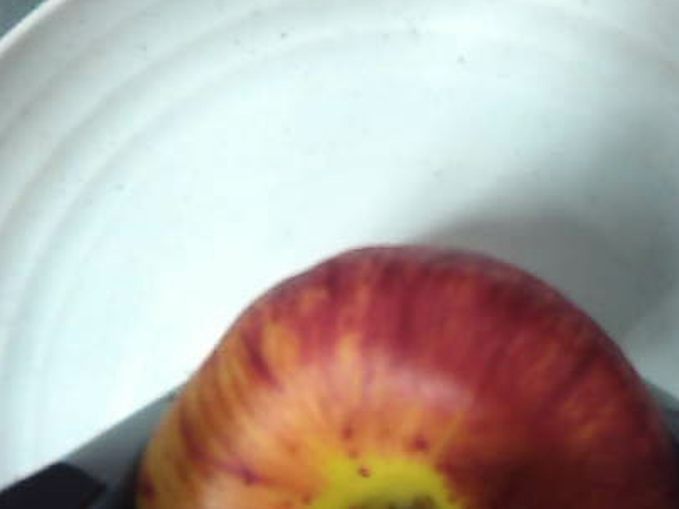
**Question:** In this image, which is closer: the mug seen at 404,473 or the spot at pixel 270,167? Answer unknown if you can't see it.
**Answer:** unknown

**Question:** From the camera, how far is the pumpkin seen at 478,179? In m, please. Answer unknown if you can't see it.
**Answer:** unknown

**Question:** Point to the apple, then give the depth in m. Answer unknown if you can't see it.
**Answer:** 406,469, 0.08 meters

